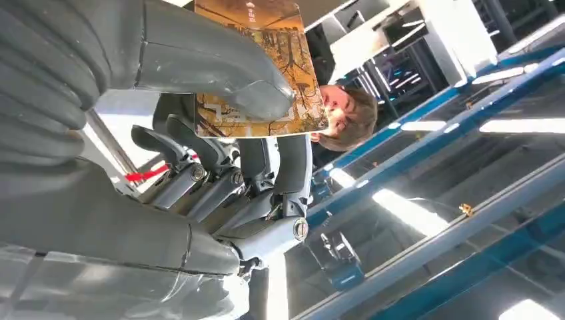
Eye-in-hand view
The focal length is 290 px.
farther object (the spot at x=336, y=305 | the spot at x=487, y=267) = The spot at x=336, y=305.
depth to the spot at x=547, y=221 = 1.9 metres.
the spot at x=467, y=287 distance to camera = 2.0 metres.
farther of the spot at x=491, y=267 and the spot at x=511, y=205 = The spot at x=511, y=205.
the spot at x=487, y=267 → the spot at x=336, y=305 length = 1.1 metres.
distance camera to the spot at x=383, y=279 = 2.3 metres.
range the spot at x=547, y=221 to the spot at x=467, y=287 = 0.7 metres.
